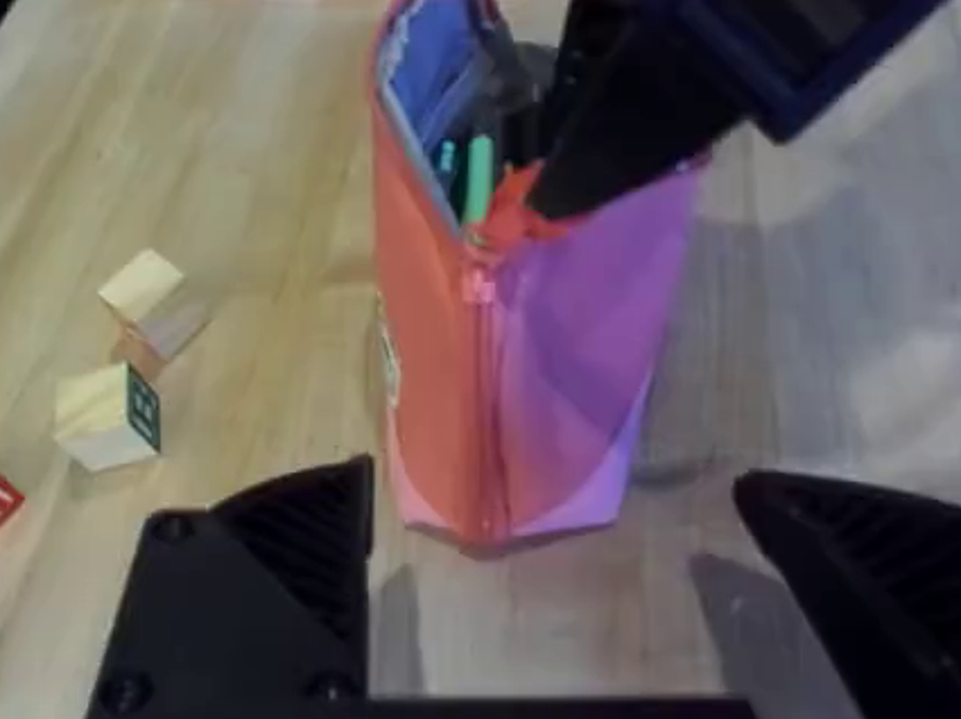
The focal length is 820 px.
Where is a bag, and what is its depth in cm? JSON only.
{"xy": [525, 297], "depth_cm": 22.9}
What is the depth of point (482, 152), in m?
0.326
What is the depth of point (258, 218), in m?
0.396
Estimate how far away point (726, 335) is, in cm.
31.0
